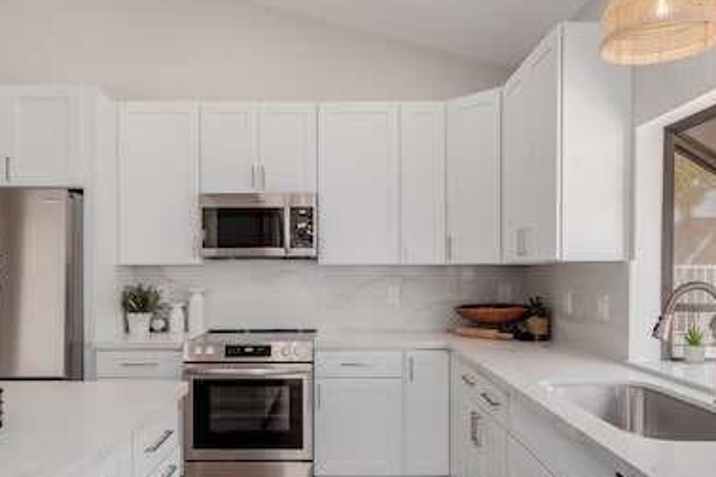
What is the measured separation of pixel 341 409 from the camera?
3248 mm

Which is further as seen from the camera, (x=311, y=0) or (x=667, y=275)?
(x=311, y=0)

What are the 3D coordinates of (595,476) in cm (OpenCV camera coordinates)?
(59, 59, 138)

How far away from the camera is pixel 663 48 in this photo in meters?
1.68

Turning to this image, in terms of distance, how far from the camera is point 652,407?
79.1 inches

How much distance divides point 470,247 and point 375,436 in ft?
4.16

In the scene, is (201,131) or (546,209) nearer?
(546,209)

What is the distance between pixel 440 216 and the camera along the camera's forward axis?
142 inches

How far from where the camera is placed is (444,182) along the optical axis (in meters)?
3.60

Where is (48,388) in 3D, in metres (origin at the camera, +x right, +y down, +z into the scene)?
(-1.03, 0.50, 1.82)

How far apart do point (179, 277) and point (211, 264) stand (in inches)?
9.5

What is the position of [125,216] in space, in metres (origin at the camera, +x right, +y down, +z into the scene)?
(-1.45, -0.13, 3.52)

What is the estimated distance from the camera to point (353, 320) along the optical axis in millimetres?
3888

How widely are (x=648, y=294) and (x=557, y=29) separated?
1.21 m

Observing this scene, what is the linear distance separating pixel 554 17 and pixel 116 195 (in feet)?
9.05

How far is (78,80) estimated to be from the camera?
3.82 metres

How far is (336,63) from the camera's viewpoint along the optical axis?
156 inches

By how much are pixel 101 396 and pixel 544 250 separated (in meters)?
1.94

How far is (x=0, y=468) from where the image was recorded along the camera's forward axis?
1.05m

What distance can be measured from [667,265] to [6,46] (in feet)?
13.5

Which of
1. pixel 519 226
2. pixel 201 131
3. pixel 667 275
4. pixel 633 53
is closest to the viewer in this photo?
pixel 633 53

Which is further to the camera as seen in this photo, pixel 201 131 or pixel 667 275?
pixel 201 131

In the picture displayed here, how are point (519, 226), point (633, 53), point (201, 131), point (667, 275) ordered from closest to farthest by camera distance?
1. point (633, 53)
2. point (667, 275)
3. point (519, 226)
4. point (201, 131)
